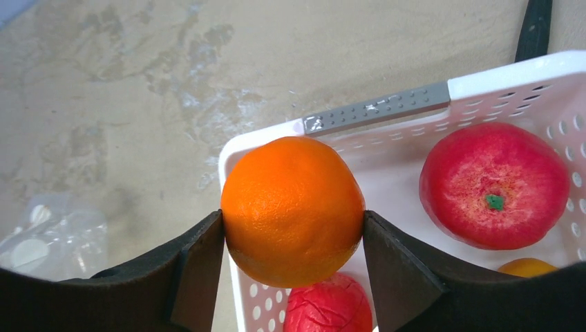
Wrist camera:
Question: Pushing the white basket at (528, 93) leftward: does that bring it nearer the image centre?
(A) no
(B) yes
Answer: B

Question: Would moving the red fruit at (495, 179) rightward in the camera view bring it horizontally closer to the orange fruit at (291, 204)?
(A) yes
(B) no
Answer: B

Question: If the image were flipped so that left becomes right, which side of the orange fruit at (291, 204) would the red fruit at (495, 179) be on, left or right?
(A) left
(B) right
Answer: A

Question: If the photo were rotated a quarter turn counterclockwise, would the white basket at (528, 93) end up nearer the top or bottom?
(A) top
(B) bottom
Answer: A

